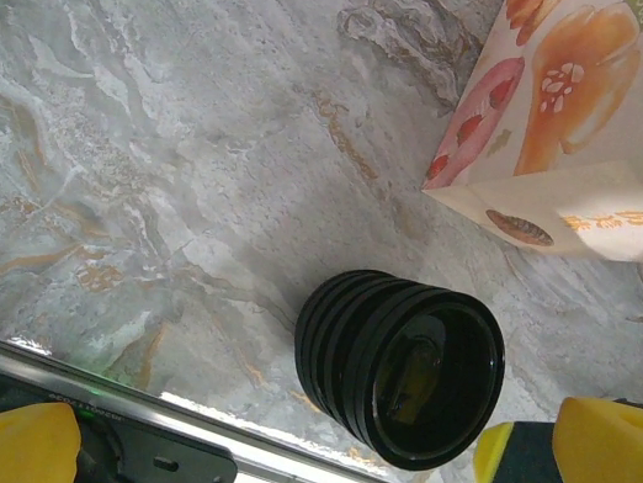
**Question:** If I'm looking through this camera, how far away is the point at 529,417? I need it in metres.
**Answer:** 0.383 metres

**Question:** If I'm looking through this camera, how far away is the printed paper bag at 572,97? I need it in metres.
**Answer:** 0.235 metres

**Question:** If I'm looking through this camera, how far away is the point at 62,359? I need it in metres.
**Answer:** 0.276 metres

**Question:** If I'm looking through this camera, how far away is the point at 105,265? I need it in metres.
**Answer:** 0.282 metres

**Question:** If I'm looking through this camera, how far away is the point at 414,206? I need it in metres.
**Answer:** 0.346 metres

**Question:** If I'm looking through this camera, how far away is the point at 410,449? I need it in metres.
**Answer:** 0.237 metres

